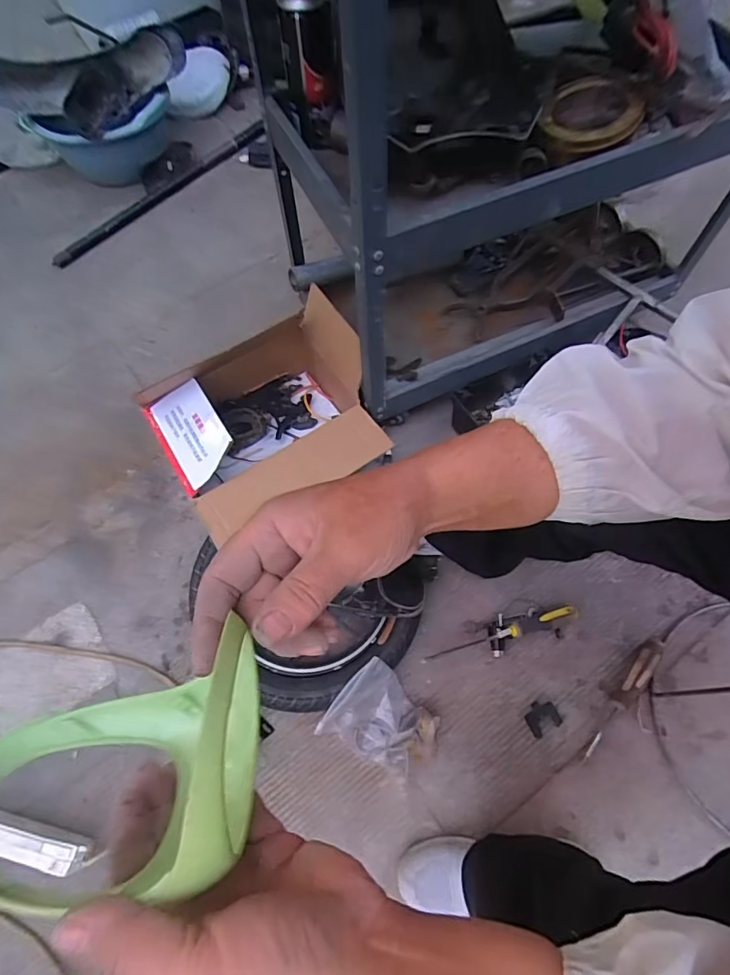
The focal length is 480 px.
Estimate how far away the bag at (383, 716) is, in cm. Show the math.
Edge pixels: (341, 691), (427, 755)
Real size across the view ≈ 15.4 cm
Size in pixels = √((427 − 341)² + (755 − 691)²) = 107 px
Depth = focal length × real size ÷ size in pixels = 480 × 15.4 ÷ 107 = 69.1 cm
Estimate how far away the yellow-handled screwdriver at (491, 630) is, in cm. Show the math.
Edge pixels: (424, 659), (576, 611)
Real size across the view ≈ 24.9 cm
Size in pixels = √((576 − 424)² + (659 − 611)²) = 159 px
Depth = focal length × real size ÷ size in pixels = 480 × 24.9 ÷ 159 = 75.2 cm
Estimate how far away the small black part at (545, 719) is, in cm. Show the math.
Edge pixels: (532, 702), (548, 729)
Real size across the view ≈ 4.6 cm
Size in pixels = √((548 − 532)² + (729 − 702)²) = 31 px
Depth = focal length × real size ÷ size in pixels = 480 × 4.6 ÷ 31 = 71.2 cm
